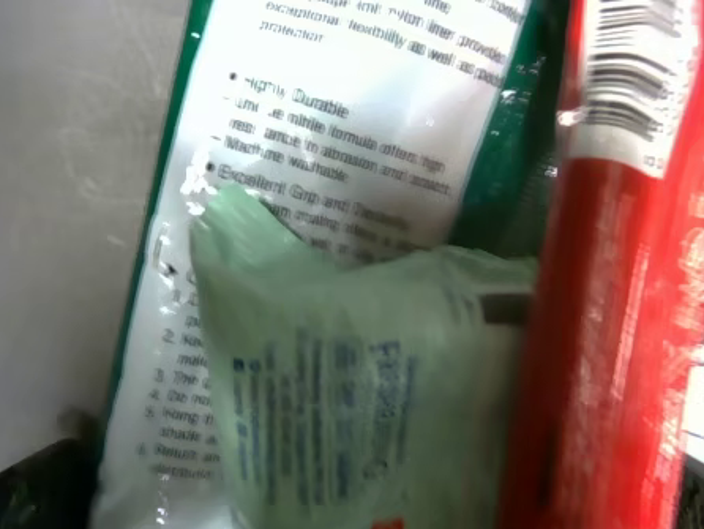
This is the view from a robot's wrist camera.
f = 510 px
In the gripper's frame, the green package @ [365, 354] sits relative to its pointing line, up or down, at 3.4 cm up.
